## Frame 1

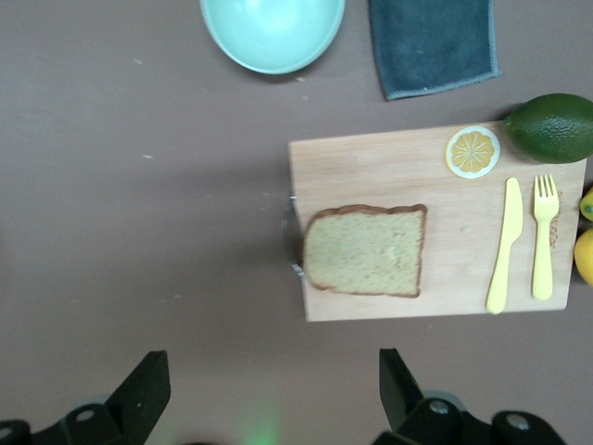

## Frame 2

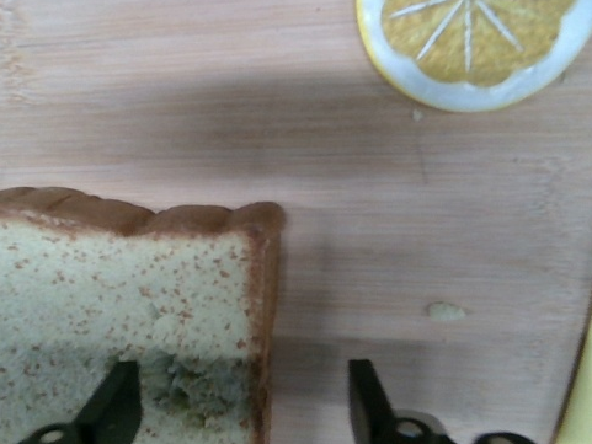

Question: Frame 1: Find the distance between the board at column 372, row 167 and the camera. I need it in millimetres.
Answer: 419 millimeters

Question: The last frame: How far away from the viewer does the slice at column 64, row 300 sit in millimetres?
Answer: 151 millimeters

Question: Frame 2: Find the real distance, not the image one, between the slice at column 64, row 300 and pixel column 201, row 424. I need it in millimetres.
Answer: 62 millimeters

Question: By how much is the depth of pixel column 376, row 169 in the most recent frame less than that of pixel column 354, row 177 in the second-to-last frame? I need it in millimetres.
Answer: 286 millimeters

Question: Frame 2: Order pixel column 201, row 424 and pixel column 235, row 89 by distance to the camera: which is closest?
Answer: pixel column 235, row 89

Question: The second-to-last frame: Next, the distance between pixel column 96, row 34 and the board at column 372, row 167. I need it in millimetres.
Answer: 349 millimeters

